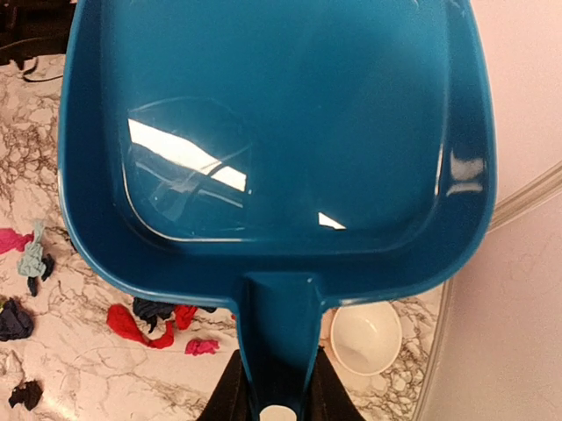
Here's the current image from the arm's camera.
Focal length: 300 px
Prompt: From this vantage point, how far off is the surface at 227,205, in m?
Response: ~0.088 m

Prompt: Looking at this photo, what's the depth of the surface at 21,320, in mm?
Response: ~289 mm

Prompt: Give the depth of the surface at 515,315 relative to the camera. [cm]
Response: ~37.7 cm

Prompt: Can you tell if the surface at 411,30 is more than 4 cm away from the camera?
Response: Yep

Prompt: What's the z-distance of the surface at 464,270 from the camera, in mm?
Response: ~578 mm

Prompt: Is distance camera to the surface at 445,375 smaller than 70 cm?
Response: Yep

